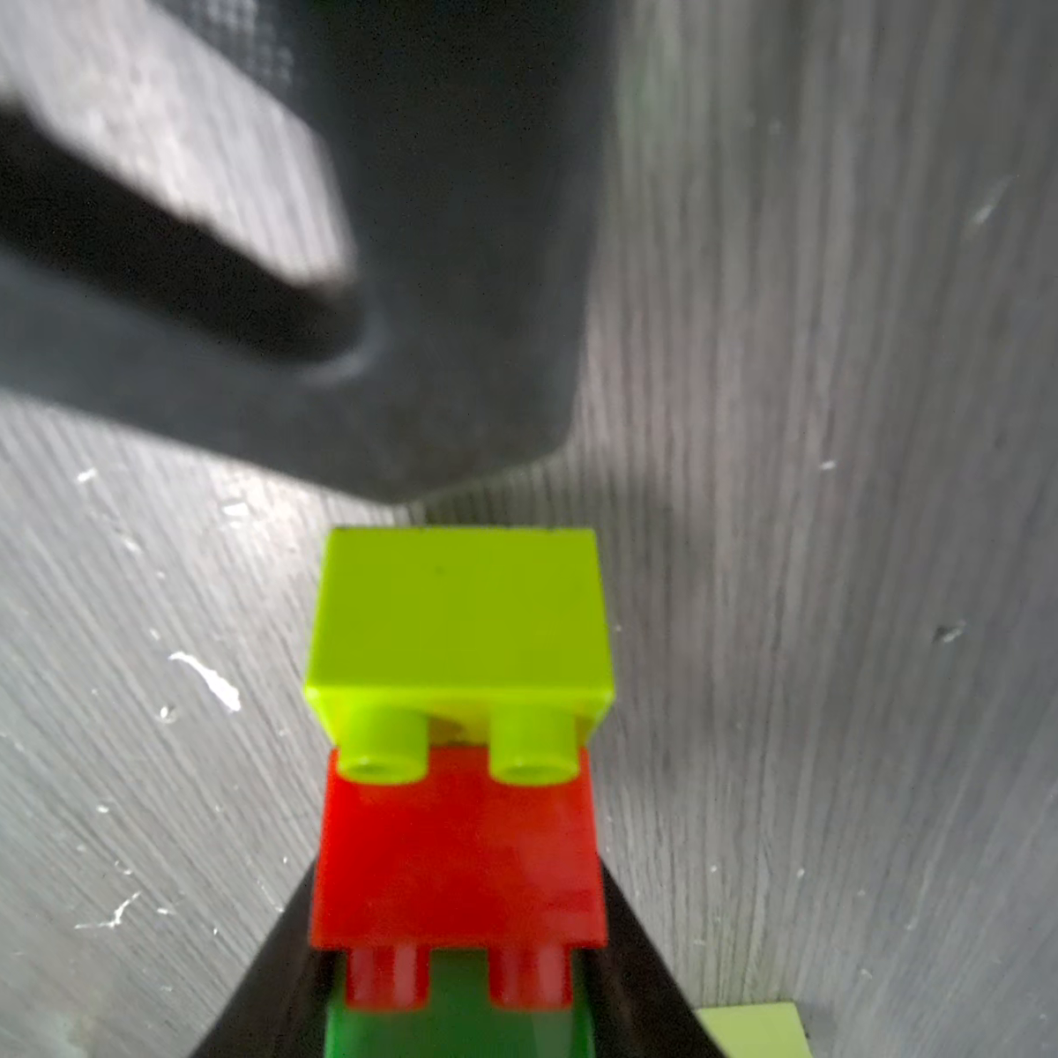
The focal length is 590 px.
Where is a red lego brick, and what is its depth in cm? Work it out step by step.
Location: (454, 861)
Edges: (315, 878), (600, 876)
Size in pixels = sqrt((600 - 315)**2 + (878 - 876)**2) = 285 px
Actual size ~ 3.2 cm
Depth = focal length * actual size / size in pixels = 590 * 3.2 / 285 = 6.6 cm
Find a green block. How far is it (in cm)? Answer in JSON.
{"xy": [460, 1026], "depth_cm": 6.8}
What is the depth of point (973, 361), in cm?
7.3
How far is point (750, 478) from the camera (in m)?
0.083
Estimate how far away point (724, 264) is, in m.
0.068
